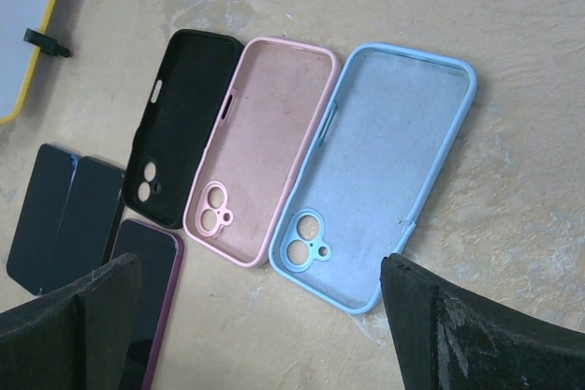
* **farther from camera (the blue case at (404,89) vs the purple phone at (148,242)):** the purple phone
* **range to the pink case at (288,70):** 27.6 cm
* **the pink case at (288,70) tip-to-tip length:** 15.4 cm
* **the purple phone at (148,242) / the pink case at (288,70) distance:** 17.1 cm
